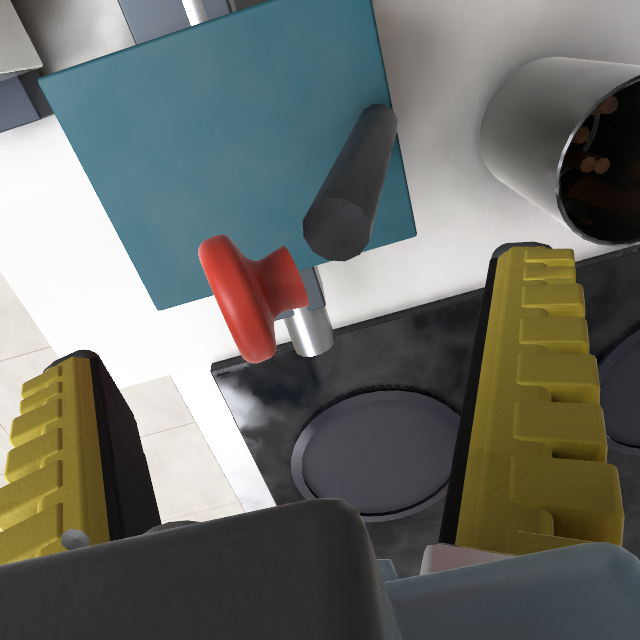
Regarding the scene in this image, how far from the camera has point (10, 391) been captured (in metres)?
1.603

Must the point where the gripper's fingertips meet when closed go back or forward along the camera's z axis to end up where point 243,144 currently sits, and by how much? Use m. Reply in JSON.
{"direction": "forward", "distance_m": 0.130}

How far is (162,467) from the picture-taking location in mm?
1812

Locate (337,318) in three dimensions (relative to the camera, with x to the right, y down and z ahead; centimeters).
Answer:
(1.8, -0.2, 50.5)

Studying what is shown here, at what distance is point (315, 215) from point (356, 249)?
0.056 feet

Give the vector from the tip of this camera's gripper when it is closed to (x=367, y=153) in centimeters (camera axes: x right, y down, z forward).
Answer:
(2.4, -7.0, 5.2)

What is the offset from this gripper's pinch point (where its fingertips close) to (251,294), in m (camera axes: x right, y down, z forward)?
(-0.010, -0.012, -0.022)

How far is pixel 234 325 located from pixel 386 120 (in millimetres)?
166

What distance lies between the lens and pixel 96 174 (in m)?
0.275

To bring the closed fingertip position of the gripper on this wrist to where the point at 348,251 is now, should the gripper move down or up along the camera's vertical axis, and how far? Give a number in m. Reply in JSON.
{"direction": "up", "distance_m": 0.028}

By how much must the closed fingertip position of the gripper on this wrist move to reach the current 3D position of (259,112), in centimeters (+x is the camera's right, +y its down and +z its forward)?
(-2.6, -11.5, 12.2)

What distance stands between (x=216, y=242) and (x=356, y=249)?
52 mm

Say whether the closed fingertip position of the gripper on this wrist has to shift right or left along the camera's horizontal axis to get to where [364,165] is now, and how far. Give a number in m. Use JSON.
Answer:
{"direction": "right", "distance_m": 0.022}

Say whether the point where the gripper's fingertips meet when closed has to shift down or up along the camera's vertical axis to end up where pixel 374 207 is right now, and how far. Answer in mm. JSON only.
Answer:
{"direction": "up", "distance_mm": 43}

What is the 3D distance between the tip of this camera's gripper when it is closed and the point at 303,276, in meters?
0.236

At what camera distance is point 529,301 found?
0.339ft

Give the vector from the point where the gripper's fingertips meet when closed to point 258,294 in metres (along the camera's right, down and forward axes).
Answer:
(-0.009, -0.012, -0.019)

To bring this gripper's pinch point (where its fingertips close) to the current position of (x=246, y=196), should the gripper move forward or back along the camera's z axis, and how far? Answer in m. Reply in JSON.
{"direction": "forward", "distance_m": 0.144}

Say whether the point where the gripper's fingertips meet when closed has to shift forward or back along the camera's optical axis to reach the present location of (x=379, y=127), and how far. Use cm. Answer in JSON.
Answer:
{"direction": "forward", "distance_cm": 8.6}

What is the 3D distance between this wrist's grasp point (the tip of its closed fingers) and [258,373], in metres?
0.383
